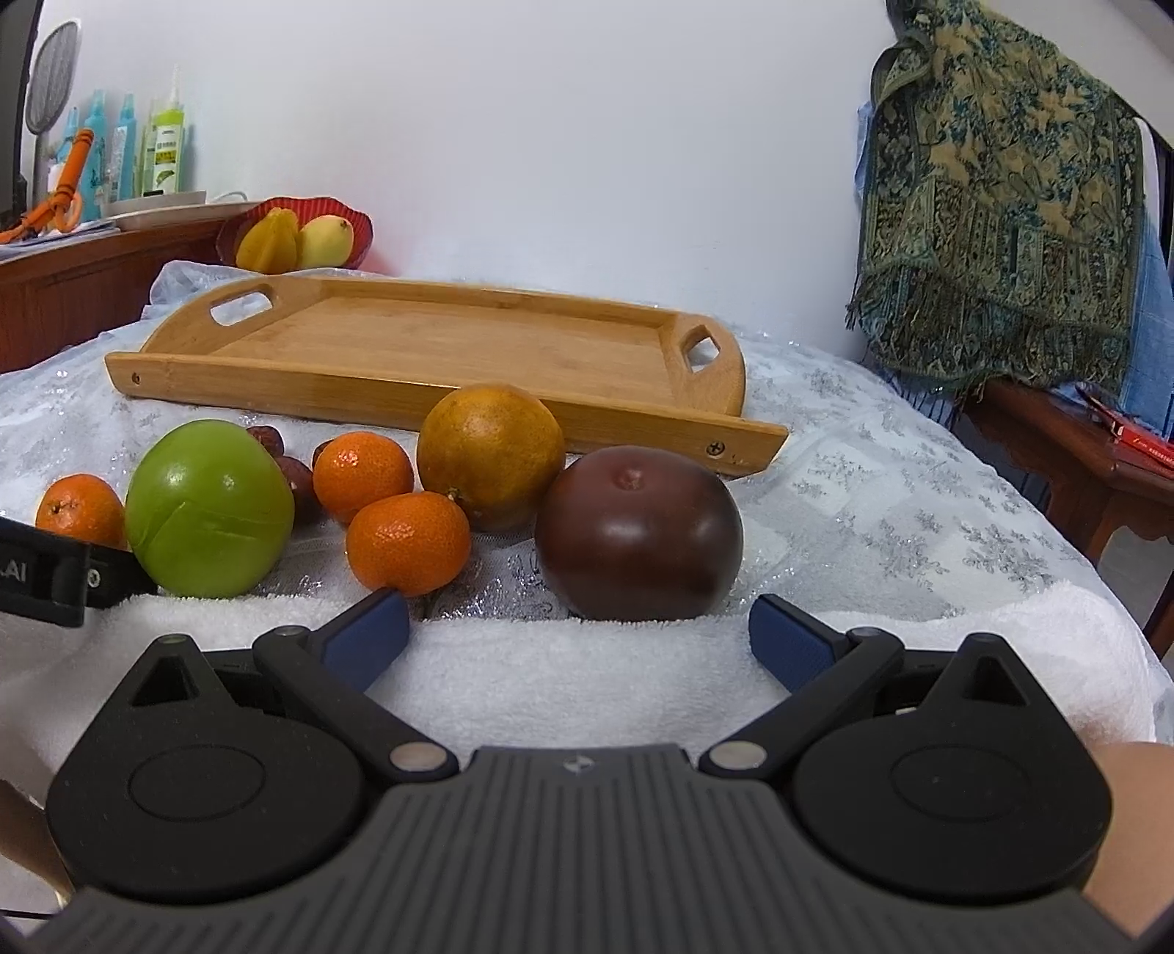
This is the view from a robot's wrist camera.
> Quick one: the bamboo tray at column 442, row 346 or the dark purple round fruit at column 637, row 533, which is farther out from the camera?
the bamboo tray
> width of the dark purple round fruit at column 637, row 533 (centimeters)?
about 6.4 centimeters
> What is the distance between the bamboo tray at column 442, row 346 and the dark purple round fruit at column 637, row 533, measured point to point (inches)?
about 9.5 inches
